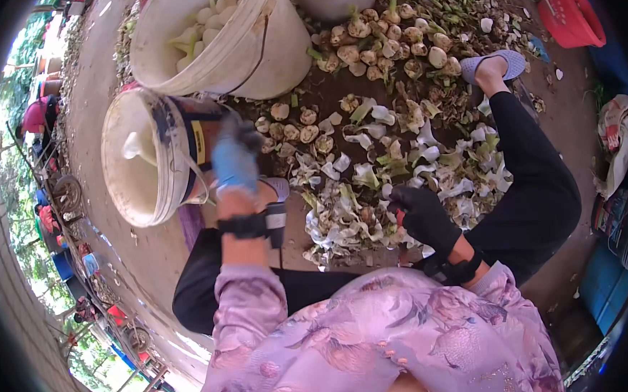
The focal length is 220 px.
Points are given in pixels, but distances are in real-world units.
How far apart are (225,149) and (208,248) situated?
0.701ft

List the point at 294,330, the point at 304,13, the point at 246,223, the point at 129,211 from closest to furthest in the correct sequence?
the point at 294,330 → the point at 246,223 → the point at 129,211 → the point at 304,13

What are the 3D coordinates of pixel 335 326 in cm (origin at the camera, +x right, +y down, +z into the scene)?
(2.3, 14.3, 20.9)

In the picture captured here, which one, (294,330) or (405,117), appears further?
(405,117)

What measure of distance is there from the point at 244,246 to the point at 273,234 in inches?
1.92

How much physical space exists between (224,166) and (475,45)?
2.254ft

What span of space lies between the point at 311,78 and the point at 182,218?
0.685 metres

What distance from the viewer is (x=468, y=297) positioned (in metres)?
0.214

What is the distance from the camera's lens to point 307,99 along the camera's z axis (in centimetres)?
56.0

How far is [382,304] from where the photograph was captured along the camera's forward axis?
0.791 ft

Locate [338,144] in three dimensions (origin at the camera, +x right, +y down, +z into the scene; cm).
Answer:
(6.6, -13.9, 57.6)

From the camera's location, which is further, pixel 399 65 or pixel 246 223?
pixel 399 65

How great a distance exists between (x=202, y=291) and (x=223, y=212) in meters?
0.152

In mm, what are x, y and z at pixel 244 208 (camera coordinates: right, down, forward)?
(-98, 18, 301)

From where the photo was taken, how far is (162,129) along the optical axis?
306mm

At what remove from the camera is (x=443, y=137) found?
493mm

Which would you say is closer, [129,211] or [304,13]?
[129,211]

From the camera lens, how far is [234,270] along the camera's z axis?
284 millimetres

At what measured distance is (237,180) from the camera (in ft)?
0.980

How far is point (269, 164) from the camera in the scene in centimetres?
63.4

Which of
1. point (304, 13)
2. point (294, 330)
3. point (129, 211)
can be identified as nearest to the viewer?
point (294, 330)

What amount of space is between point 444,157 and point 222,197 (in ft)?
1.748

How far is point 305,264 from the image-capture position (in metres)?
0.744
